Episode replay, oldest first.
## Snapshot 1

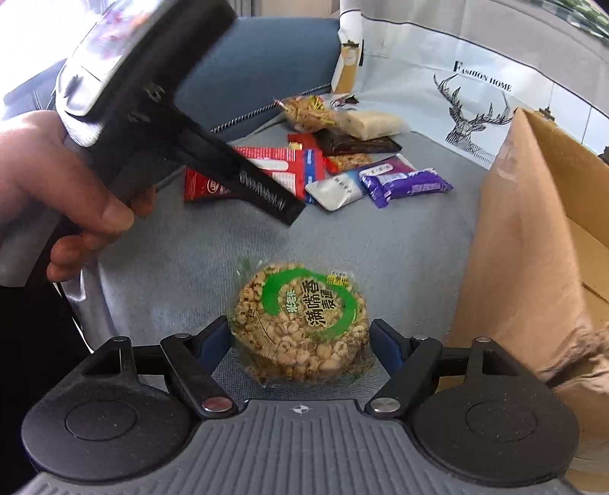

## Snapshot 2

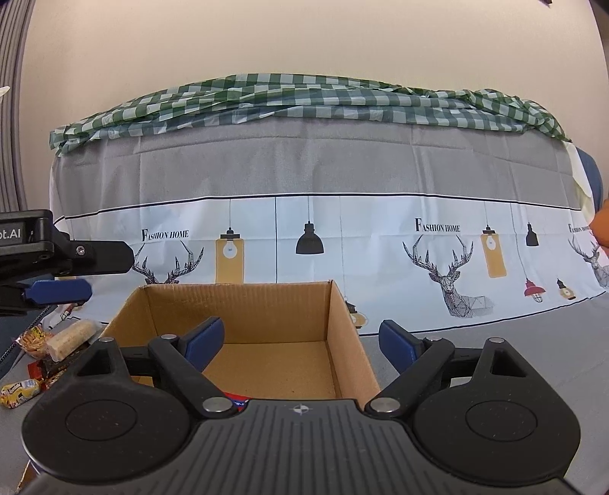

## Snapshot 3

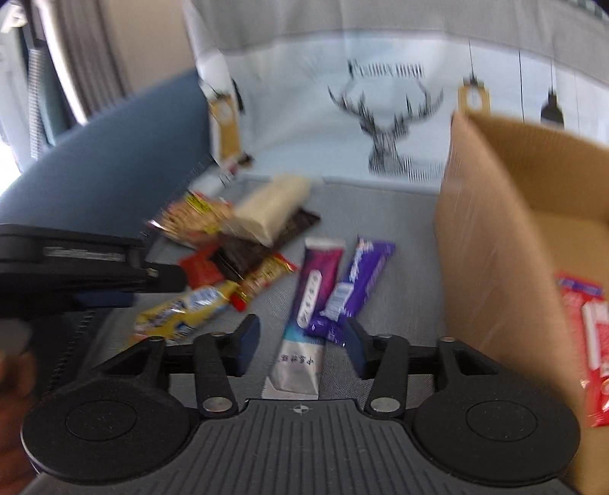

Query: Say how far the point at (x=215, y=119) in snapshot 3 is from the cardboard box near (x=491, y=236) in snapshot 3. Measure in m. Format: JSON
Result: {"estimate_m": 0.395}
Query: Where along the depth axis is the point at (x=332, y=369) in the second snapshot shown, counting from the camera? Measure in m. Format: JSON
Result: {"estimate_m": 0.362}
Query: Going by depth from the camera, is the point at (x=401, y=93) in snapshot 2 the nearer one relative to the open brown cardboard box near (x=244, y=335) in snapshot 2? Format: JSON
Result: {"estimate": false}
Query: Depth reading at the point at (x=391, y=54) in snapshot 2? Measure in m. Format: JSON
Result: {"estimate_m": 0.666}
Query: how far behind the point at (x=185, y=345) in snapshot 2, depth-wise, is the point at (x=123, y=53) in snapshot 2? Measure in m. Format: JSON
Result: {"estimate_m": 0.491}
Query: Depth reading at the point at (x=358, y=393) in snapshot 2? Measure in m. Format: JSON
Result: {"estimate_m": 0.249}
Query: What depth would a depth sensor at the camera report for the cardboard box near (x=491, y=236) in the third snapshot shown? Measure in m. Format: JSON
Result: {"estimate_m": 0.134}
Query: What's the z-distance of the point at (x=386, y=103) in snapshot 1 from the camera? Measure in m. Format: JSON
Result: {"estimate_m": 0.503}
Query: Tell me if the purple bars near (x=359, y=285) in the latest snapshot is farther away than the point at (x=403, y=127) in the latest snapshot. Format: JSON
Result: {"estimate": false}
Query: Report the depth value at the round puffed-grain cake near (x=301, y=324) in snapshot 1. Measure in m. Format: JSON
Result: {"estimate_m": 0.136}
